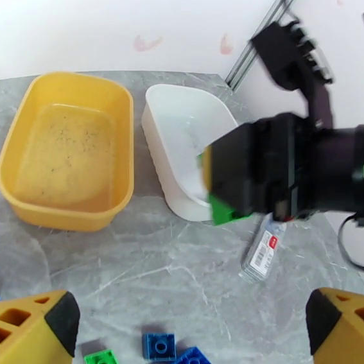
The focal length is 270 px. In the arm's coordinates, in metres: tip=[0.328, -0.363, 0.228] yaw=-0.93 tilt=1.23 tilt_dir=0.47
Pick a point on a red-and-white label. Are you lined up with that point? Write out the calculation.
Red-and-white label: at (264, 249)
Going straight down, the gripper lands at: (109, 340)
Gap right in the picture ≈ 0.209 m
Gap up in the picture ≈ 0.148 m
Picture right, in the arm's axes = (cos(yaw), sin(yaw)) = (cos(-0.93), sin(-0.93)) = (0.598, -0.802)
Picture up, in the arm's axes = (-sin(yaw), cos(yaw)) = (0.802, 0.598)
Move = gap right × picture right + gap up × picture up = 0.209 × (0.598, -0.802) + 0.148 × (0.802, 0.598) = (0.244, -0.079) m
Goal = tip + move = (0.328, -0.363) + (0.244, -0.079) = (0.572, -0.442) m
Length of the move = √(0.244² + (-0.079)²) = 0.256 m
Lined up (within 0.02 m)? 0.256 ≥ 0.02, so no
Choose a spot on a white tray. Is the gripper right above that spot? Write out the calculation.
White tray: at (166, 159)
Going straight down, the gripper lands at: (109, 340)
Gap right in the picture ≈ 0.032 m
Gap up in the picture ≈ 0.223 m
Picture right, in the arm's axes = (cos(yaw), sin(yaw)) = (cos(-0.93), sin(-0.93)) = (0.598, -0.802)
Picture up, in the arm's axes = (-sin(yaw), cos(yaw)) = (0.802, 0.598)
Move = gap right × picture right + gap up × picture up = 0.032 × (0.598, -0.802) + 0.223 × (0.802, 0.598) = (0.198, 0.108) m
Goal = tip + move = (0.328, -0.363) + (0.198, 0.108) = (0.526, -0.255) m
Length of the move = √(0.198² + 0.108²) = 0.226 m
Lined up (within 0.02 m)? 0.226 ≥ 0.02, so no
